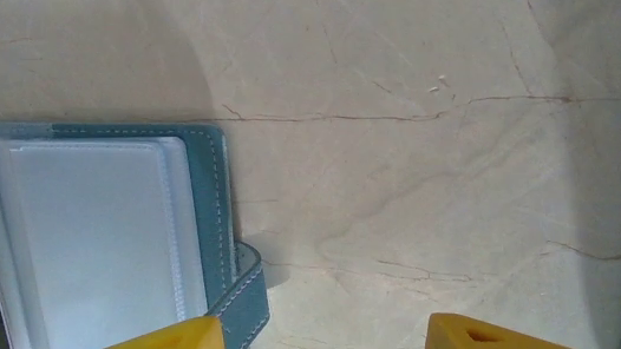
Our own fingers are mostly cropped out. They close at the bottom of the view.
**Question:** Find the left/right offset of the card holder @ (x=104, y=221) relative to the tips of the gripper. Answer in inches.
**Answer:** 2.8 inches to the left

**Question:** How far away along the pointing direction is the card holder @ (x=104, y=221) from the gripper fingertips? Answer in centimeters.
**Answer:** 6.0 centimeters

